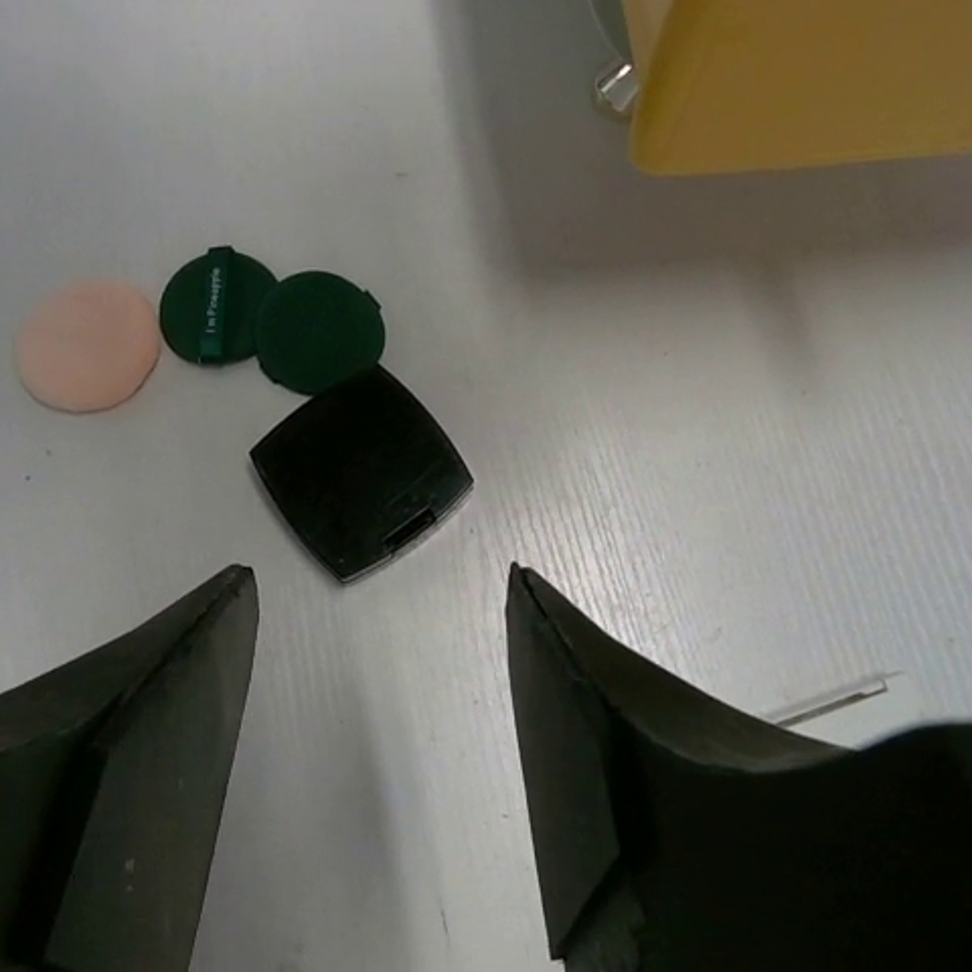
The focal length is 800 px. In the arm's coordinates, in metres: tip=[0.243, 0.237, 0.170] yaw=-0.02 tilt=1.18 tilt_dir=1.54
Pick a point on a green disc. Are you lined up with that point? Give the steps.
Green disc: at (320, 333)
Where the gripper would land if it went straight down: (391, 662)
Gap right in the image ≈ -0.031 m
Gap up in the image ≈ 0.130 m
Image right, in the arm's axes = (cos(yaw), sin(yaw)) = (cos(-0.02), sin(-0.02)) = (1.000, -0.020)
Image up, in the arm's axes = (-sin(yaw), cos(yaw)) = (0.020, 1.000)
Move = gap right × image right + gap up × image up = -0.031 × (1.000, -0.020) + 0.130 × (0.020, 1.000) = (-0.028, 0.131) m
New position = tip + move = (0.243, 0.237) + (-0.028, 0.131) = (0.215, 0.368) m
Length of the move = √((-0.028)² + 0.131²) = 0.134 m
Lined up (within 0.02 m)? 0.134 ≥ 0.02, so no
